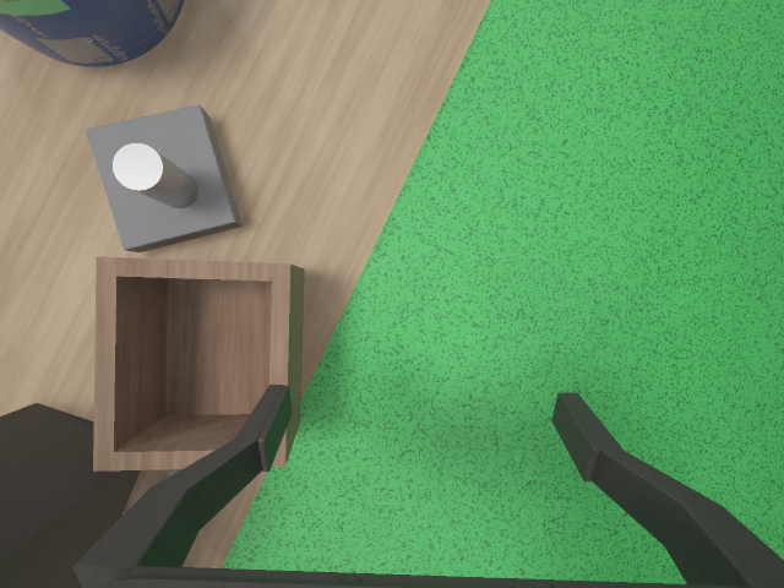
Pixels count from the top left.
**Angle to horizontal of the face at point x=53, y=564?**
90 deg

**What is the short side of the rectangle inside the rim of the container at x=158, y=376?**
6.5cm

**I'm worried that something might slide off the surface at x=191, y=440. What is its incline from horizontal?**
90 deg

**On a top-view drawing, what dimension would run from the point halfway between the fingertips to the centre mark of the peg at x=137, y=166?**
15.0cm

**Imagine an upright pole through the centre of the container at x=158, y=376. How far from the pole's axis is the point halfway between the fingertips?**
9.5cm

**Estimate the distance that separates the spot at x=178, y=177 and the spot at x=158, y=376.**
10.5cm

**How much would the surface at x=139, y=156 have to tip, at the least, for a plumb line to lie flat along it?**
90 deg

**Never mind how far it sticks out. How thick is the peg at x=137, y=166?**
2.0cm

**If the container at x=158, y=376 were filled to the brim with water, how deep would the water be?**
4.7cm

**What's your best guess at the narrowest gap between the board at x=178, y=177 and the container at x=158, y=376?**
0.9cm

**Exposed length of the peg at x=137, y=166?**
4.0cm

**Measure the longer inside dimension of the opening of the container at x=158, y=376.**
7.7cm

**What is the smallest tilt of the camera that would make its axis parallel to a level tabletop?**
83 deg

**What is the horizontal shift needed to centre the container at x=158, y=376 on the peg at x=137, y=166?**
9.0cm

